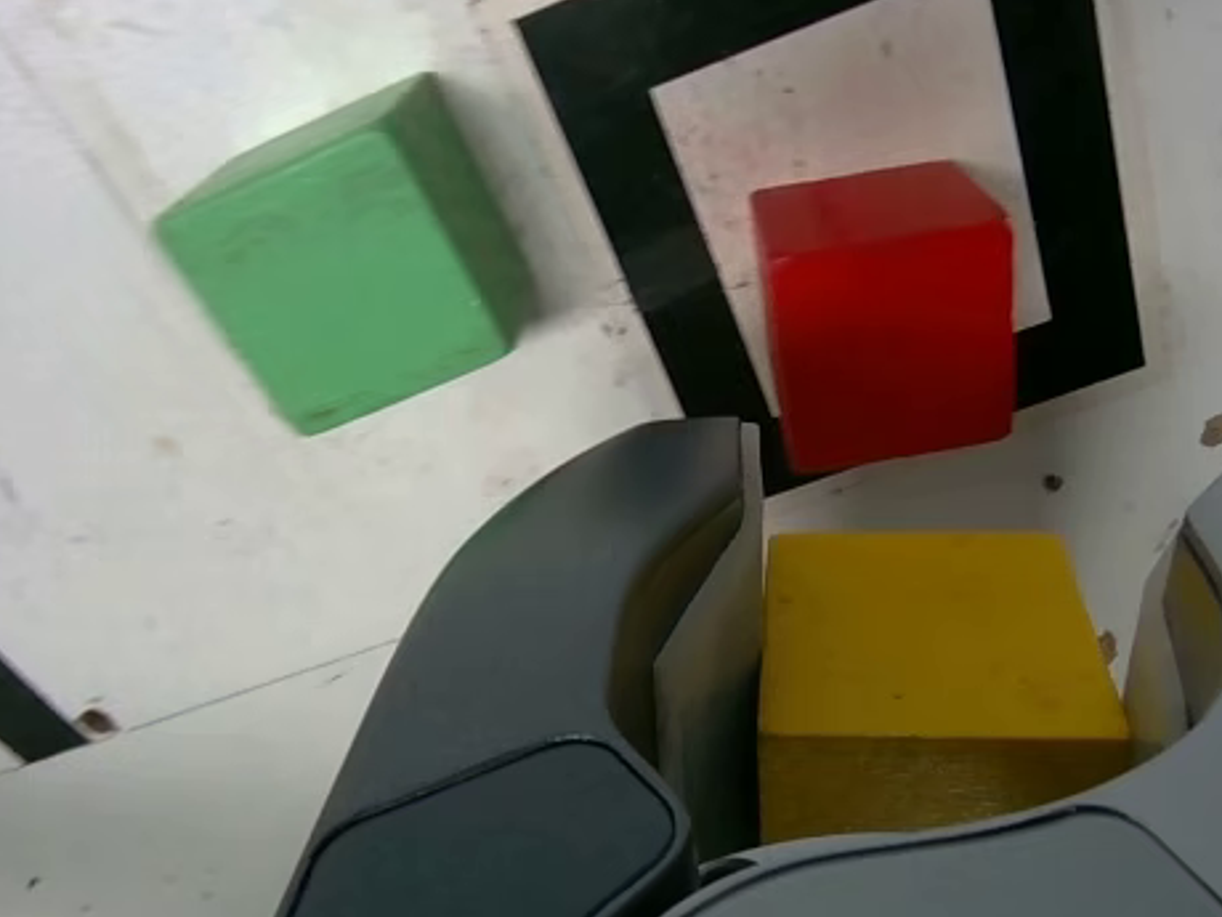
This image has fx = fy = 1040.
Measured across, the red cube comes to 4.1 cm.
